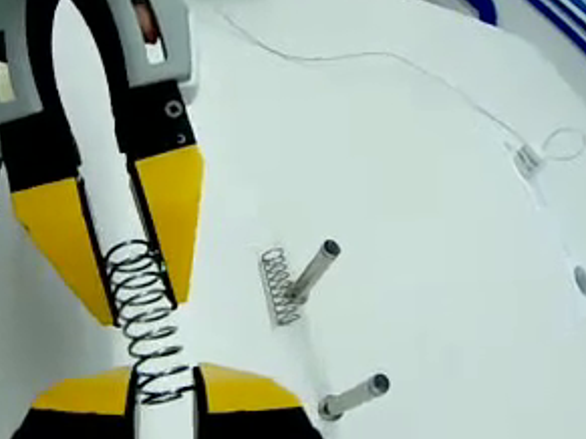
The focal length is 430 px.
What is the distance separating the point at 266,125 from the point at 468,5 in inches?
116.07

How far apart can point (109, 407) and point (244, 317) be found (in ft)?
0.622

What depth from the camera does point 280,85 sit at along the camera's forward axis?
43.9 cm

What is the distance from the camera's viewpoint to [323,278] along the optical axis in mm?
307

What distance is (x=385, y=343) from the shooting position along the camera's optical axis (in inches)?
11.48

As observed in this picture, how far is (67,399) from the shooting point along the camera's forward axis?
0.078m

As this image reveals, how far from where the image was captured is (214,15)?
501 millimetres

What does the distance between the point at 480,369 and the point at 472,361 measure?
11 mm

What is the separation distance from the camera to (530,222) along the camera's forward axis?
0.450 meters

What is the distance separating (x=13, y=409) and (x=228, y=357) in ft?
0.424

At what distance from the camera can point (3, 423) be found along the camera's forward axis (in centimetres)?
17.0

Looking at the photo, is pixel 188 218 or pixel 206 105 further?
pixel 206 105

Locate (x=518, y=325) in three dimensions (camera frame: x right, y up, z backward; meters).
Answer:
(0.216, -0.100, -0.348)

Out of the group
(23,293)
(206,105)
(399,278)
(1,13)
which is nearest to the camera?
(1,13)

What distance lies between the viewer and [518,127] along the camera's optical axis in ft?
1.959

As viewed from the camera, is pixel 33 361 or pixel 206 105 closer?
pixel 33 361

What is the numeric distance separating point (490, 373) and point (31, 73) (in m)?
0.361

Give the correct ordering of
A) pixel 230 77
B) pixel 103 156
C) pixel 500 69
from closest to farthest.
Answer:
pixel 103 156
pixel 230 77
pixel 500 69

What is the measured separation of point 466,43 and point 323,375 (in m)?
0.748

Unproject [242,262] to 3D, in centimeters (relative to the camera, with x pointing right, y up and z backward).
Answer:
(-3.4, -3.0, -29.1)

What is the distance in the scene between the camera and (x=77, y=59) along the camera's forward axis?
36.3cm

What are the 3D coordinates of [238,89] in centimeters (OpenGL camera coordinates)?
(-5.2, 13.0, -41.1)

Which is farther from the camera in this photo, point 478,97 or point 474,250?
point 478,97
